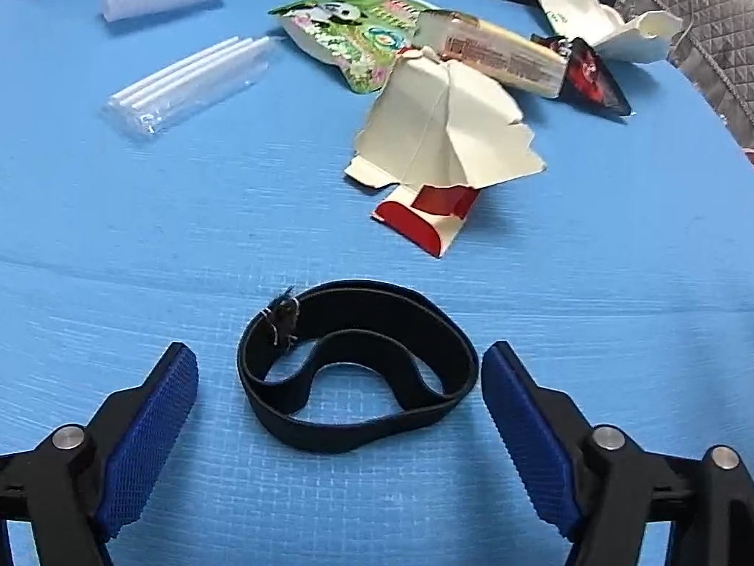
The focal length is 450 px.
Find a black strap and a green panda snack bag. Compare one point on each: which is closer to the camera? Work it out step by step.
Black strap: at (371, 325), depth ≈ 13.3 cm
Green panda snack bag: at (359, 33), depth ≈ 24.2 cm
Comparison: 13.3 < 24.2
Closer: black strap
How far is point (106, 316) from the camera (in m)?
0.137
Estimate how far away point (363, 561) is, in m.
0.098
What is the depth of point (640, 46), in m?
0.249
